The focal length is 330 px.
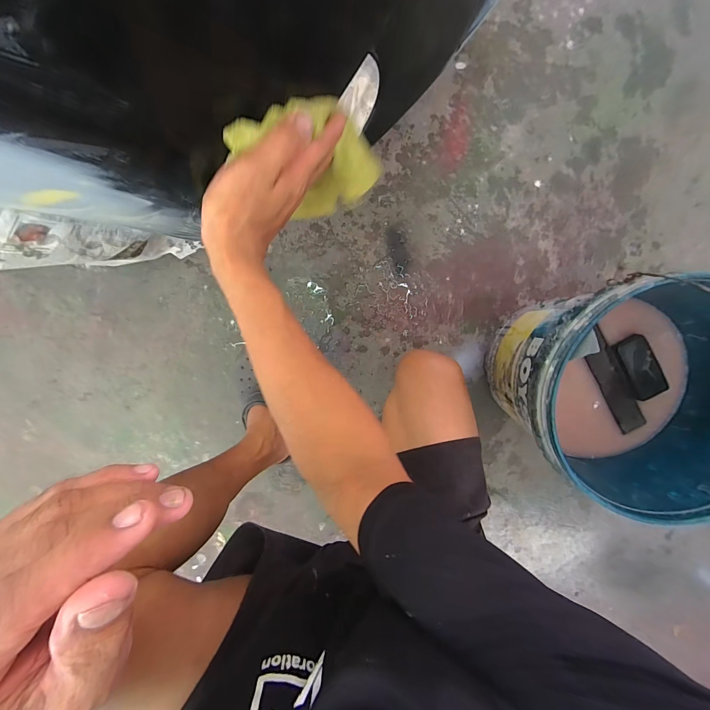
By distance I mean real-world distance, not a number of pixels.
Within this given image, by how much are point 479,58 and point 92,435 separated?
3.890ft

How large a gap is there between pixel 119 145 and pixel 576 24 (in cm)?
89.0

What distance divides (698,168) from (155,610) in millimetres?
1174

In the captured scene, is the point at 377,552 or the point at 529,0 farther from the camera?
the point at 529,0

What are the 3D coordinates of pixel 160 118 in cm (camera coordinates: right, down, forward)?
(-15.2, -18.4, 25.4)

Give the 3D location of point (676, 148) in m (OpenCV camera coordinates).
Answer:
(0.663, -0.427, 0.672)

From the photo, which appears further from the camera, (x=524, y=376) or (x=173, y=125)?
(x=524, y=376)

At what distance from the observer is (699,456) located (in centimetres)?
48.5

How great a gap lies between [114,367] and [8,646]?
782 mm

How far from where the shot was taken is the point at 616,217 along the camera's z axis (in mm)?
674

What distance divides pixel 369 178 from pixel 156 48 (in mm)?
203

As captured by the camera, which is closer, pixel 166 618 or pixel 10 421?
pixel 166 618

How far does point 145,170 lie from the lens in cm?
26.7

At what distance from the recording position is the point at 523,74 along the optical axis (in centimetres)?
65.4

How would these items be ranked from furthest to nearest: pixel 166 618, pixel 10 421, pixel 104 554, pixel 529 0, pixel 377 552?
pixel 10 421 → pixel 529 0 → pixel 166 618 → pixel 377 552 → pixel 104 554

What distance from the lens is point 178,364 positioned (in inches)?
29.06

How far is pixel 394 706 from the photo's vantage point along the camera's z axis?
16.3cm

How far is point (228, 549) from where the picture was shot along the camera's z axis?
1.854ft

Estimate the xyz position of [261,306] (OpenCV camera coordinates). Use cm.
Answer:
(-8.0, -4.1, 27.9)

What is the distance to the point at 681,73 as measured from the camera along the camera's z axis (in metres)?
0.655

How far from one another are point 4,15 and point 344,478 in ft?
1.088

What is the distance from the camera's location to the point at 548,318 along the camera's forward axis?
50.0 centimetres

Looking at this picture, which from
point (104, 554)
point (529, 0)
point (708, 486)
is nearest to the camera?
point (104, 554)
